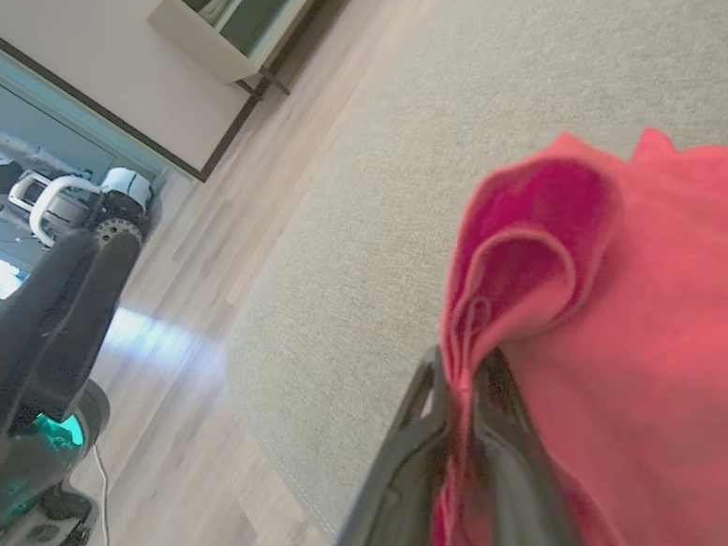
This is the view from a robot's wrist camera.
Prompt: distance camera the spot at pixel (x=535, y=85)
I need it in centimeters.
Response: 29.0

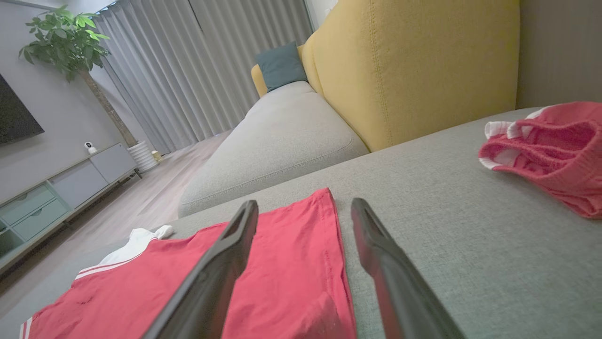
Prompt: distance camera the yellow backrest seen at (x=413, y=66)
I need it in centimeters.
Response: 43.4

